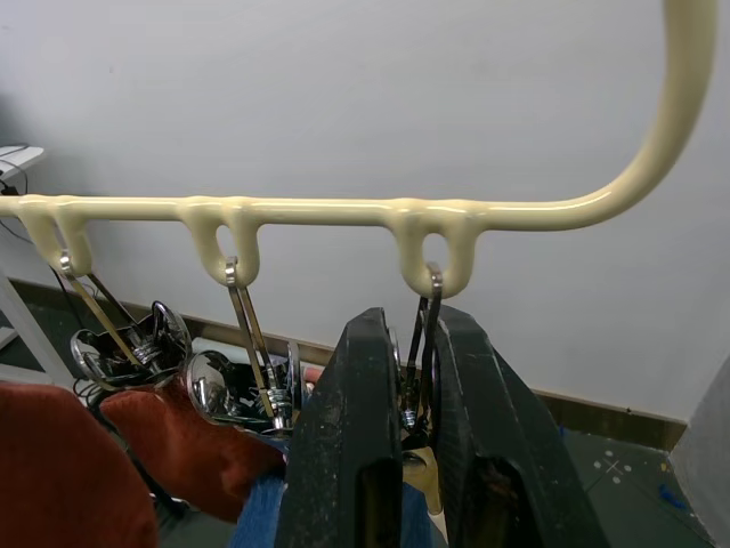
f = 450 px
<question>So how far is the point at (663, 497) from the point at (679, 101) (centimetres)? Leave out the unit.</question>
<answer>109.9</answer>
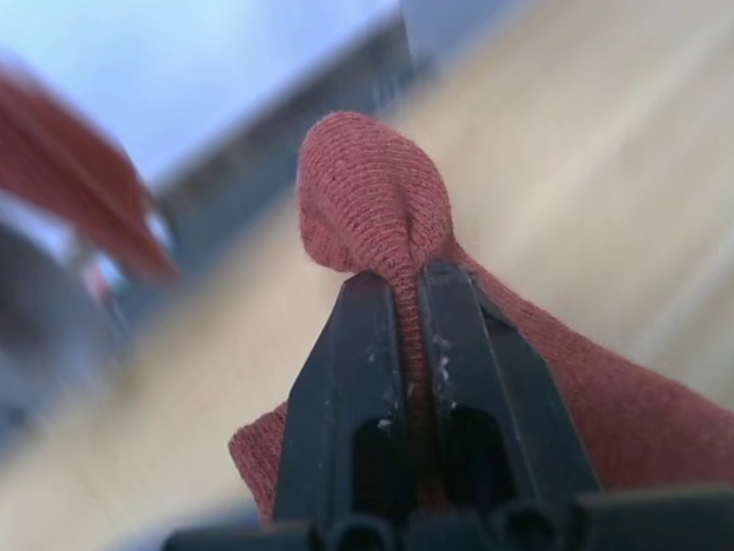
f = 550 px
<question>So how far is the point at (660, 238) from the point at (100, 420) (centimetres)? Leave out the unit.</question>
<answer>15.2</answer>
